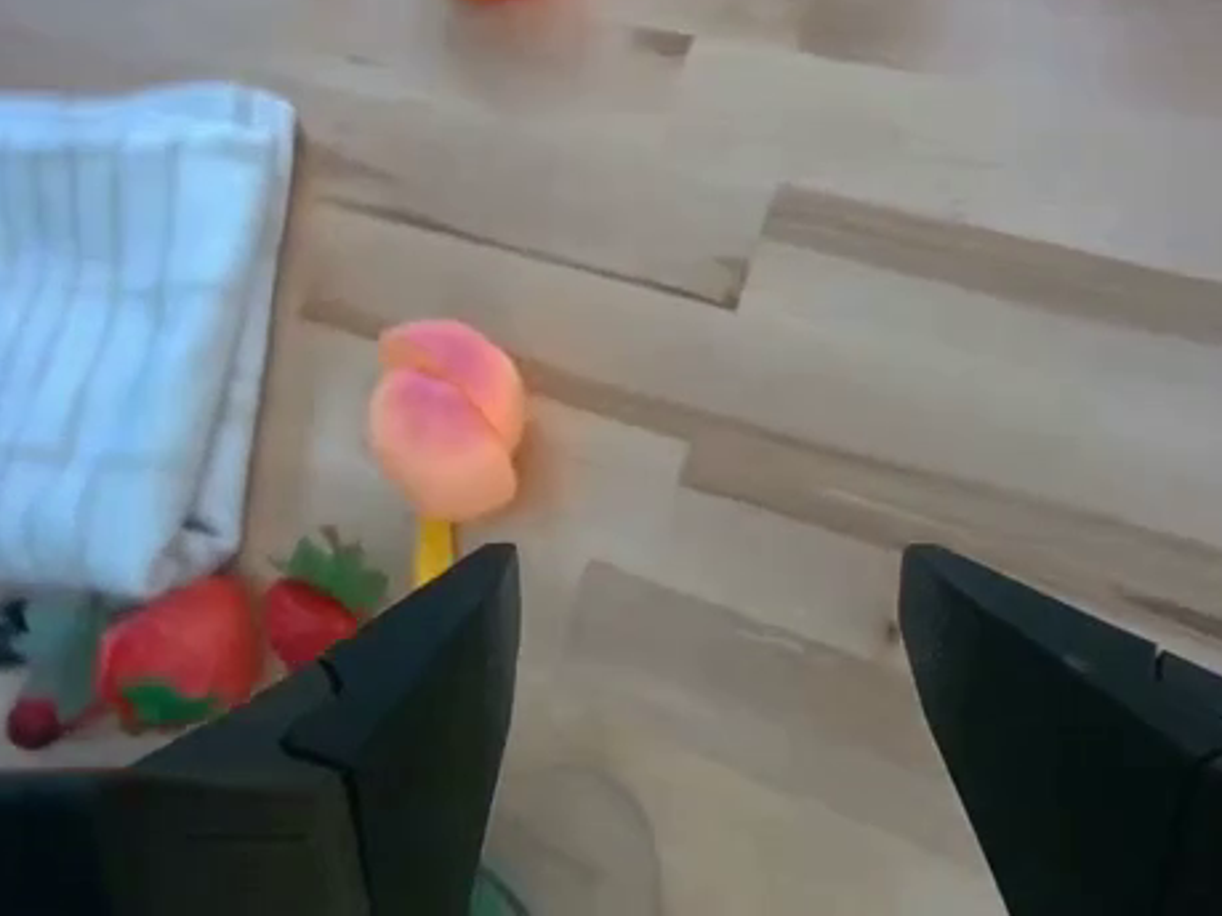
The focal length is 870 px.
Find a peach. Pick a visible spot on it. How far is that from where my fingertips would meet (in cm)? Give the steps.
Where the fingertips would meet: pixel (737, 581), depth ≈ 10.9 cm
Peach: pixel (445, 414), depth ≈ 24.9 cm
Forward = object depth − fingertip depth = 24.9 − 10.9 = 14.0 cm
Right of the fingertips ≈ -7.0 cm
Down from the fingertips ≈ -2.4 cm
Straight-line distance = √(forward² + right² + down²) = √(14.0² + (-7.0)² + (-2.4)²) = 15.8 cm
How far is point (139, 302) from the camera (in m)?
0.291
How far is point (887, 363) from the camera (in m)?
0.259
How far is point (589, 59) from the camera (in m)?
0.300
